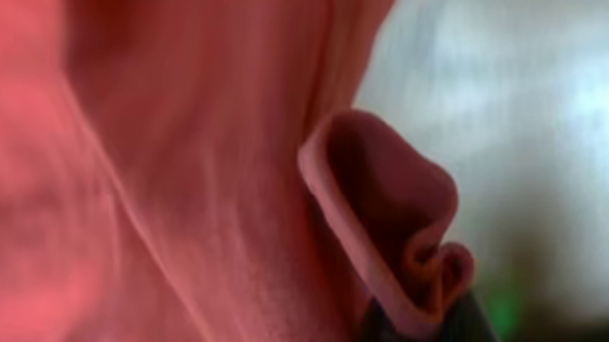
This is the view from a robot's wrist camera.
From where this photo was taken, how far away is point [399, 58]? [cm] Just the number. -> 25.0
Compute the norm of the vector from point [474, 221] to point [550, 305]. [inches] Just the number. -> 2.5
